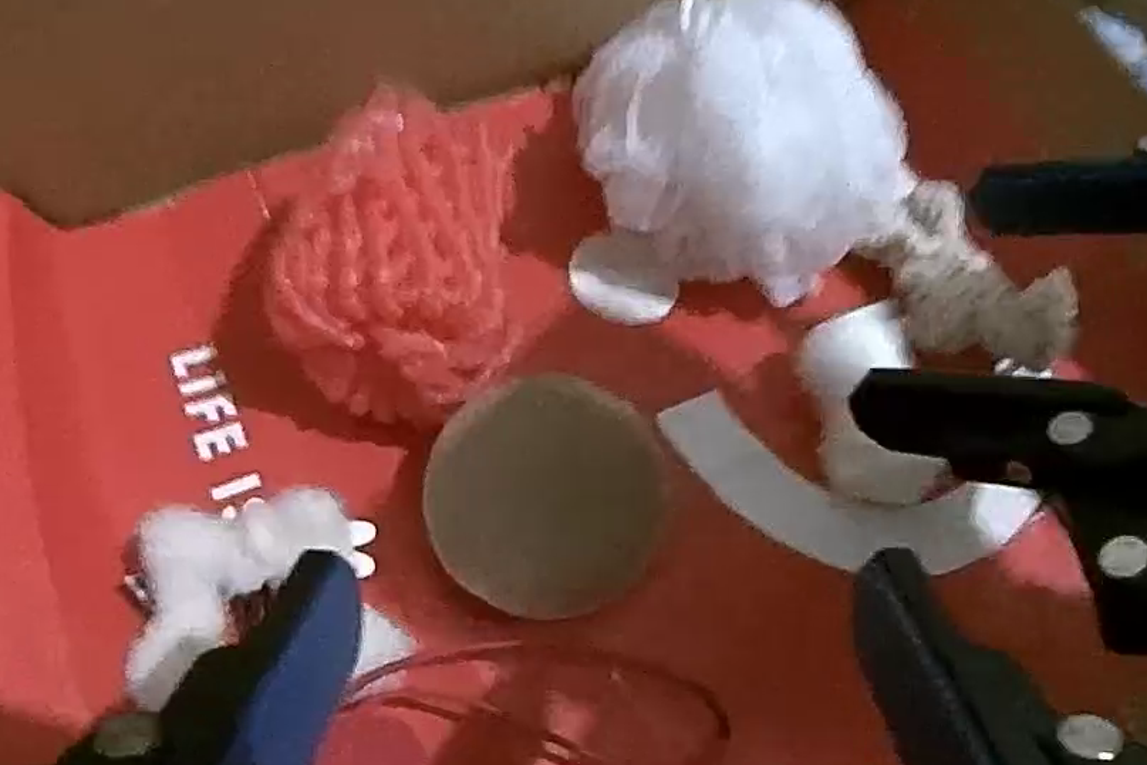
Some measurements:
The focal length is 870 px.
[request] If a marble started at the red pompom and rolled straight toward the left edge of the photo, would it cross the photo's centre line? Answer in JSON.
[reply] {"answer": "no"}
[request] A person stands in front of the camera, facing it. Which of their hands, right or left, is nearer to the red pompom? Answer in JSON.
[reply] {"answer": "right"}
